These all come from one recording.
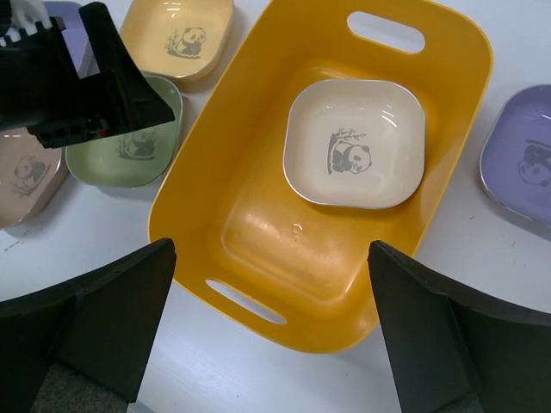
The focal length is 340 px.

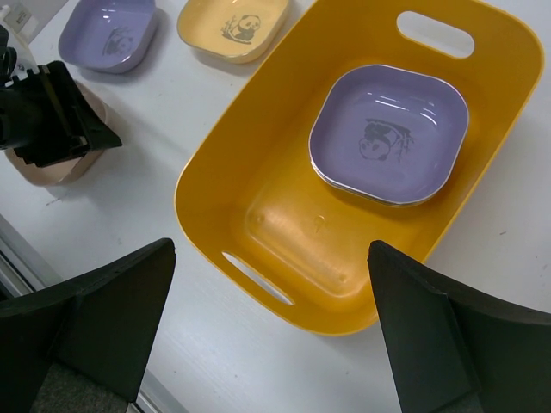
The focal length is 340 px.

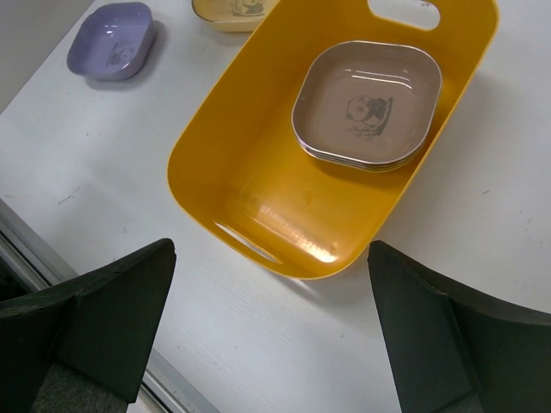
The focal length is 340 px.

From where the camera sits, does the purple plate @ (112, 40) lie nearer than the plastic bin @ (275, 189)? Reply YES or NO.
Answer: NO
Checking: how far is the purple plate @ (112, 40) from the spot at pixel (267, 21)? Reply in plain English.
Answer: That's roughly 0.374m.
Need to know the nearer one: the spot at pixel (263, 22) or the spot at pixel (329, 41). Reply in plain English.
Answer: The spot at pixel (263, 22) is closer.
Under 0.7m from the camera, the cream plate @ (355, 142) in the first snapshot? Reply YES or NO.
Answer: YES
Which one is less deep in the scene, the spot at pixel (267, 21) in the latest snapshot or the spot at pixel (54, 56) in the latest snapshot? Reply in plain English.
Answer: Going with the spot at pixel (267, 21) in the latest snapshot.
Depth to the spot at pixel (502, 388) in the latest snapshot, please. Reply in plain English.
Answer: Roughly 0.062m.
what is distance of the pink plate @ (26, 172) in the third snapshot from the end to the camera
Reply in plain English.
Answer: It's roughly 0.447m from the lens.
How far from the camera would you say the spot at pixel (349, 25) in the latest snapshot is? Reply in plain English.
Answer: Estimated at 0.409m.
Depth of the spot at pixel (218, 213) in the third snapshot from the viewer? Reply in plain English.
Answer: I'd say 0.381m.
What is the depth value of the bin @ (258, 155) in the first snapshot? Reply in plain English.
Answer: It's 0.402m away.
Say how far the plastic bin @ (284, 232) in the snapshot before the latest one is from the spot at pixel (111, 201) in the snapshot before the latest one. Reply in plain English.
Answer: They're about 0.238m apart.
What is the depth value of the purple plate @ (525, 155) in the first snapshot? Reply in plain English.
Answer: About 0.362m from the camera.
